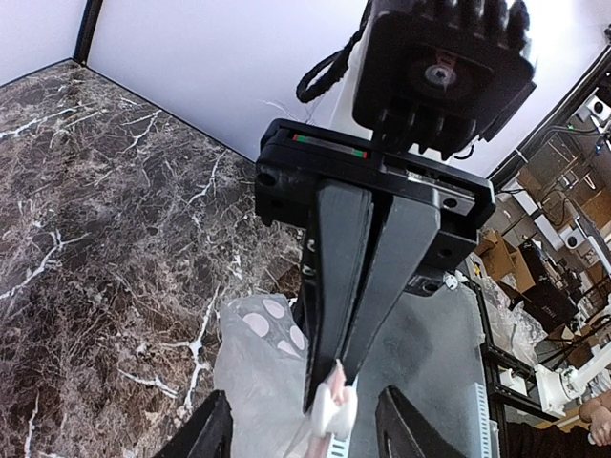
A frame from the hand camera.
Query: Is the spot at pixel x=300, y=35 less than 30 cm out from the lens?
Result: No
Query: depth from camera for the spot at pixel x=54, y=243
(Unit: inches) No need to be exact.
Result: 13 in
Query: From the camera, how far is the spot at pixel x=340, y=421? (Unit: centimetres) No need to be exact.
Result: 8 cm
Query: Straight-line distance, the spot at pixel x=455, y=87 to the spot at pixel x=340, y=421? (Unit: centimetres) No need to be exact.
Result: 9 cm
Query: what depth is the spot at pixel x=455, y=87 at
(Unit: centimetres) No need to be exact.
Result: 6 cm
